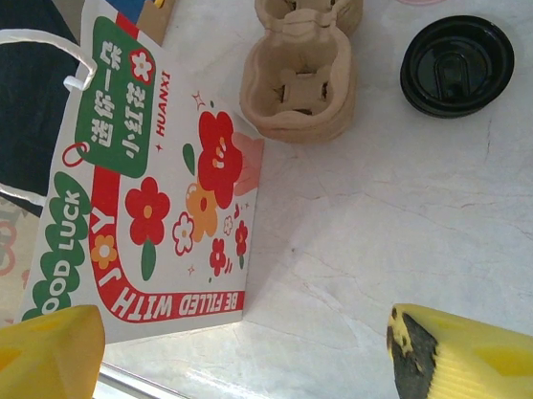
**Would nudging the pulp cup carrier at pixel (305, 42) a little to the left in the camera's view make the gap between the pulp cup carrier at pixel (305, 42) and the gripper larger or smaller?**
smaller

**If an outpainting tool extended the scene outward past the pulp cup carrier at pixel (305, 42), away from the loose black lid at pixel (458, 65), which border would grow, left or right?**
left

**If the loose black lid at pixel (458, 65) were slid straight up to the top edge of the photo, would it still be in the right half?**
yes

